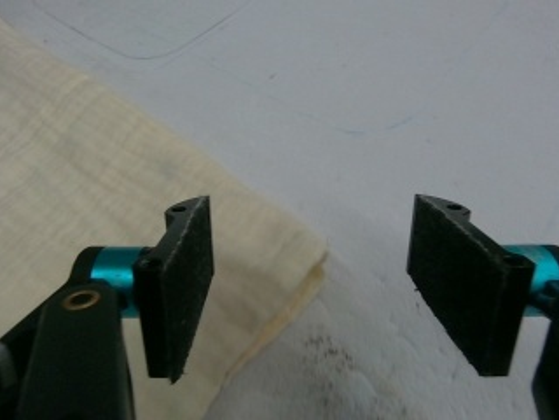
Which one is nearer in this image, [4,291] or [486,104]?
[4,291]

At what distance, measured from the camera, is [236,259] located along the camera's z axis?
12.7 centimetres

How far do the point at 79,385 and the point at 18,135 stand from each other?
0.186 meters

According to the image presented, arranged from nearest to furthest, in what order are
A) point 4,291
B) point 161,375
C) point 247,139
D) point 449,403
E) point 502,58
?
point 161,375 < point 449,403 < point 4,291 < point 247,139 < point 502,58

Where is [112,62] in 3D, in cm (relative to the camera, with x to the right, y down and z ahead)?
(-9.7, -8.6, 21.9)

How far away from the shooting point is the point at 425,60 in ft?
0.687

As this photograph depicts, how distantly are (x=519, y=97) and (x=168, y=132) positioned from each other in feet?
0.572

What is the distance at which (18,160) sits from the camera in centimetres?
18.0

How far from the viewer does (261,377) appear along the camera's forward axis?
126 mm

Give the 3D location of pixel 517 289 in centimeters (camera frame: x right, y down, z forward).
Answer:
(4.3, 1.4, 6.8)

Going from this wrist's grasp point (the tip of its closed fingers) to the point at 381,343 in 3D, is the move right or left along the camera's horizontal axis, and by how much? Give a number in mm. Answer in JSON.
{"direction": "right", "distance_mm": 28}

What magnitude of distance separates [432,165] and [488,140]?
32mm

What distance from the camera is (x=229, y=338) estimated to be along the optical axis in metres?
0.130

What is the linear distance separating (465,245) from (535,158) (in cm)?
12.3

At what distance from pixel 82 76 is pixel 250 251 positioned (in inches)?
5.72

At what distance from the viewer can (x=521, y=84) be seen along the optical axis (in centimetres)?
19.7

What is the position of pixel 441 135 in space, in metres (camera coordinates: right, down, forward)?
(0.076, -0.035, 0.180)

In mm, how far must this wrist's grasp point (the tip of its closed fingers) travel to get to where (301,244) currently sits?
21

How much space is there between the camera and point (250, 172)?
172 mm

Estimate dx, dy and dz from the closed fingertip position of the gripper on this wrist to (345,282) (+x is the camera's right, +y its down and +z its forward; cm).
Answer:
(1.8, 2.1, 3.0)

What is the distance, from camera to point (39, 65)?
0.209m

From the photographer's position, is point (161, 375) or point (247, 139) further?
point (247, 139)

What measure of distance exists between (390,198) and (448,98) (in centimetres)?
7.1

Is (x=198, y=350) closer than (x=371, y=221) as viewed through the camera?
Yes

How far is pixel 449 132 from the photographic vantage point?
181mm

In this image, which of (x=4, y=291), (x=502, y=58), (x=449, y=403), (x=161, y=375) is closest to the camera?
(x=161, y=375)

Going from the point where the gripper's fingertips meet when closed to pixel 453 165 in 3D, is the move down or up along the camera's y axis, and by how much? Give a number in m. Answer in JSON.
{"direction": "up", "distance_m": 0.026}
